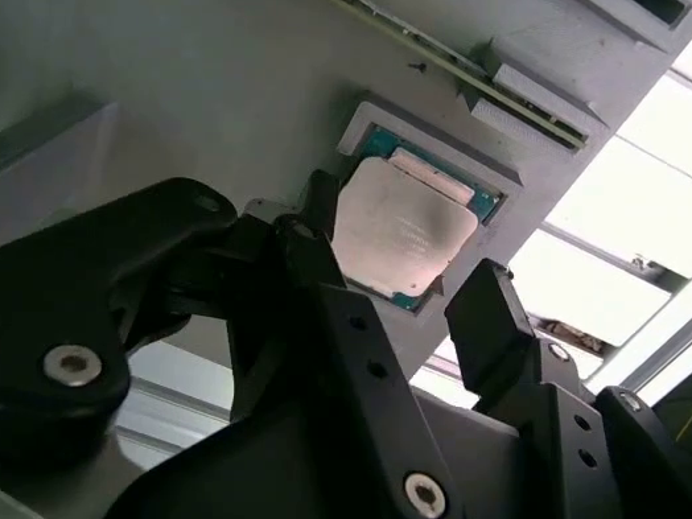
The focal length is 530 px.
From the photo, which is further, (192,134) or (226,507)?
(192,134)

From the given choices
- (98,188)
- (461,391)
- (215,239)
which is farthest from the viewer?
(461,391)

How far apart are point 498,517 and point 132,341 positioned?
67mm

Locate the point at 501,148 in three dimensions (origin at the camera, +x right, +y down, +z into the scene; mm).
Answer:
(49, -35, 165)

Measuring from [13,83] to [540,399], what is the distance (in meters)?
0.180

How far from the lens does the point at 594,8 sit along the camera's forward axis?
0.128 meters

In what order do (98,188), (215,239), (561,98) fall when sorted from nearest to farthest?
(215,239), (561,98), (98,188)

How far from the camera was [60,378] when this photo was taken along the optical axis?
0.062 meters

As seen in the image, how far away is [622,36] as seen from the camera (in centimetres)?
14.4

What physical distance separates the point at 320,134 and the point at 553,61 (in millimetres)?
73

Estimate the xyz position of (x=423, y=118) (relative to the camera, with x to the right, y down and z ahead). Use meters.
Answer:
(0.024, -0.044, 0.162)

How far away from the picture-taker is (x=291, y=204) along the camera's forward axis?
0.183 meters

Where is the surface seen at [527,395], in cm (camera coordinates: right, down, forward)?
(3.7, 2.8, 10.4)

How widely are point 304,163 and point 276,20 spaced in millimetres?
44

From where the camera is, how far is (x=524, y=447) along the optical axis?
89 millimetres

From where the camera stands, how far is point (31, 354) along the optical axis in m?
0.063

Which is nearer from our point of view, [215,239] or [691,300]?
[215,239]

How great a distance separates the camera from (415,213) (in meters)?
0.164

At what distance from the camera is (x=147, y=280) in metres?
0.089

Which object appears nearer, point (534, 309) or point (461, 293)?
point (461, 293)

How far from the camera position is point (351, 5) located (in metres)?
0.137

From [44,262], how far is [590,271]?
0.594 feet

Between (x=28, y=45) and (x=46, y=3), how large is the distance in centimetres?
1.5
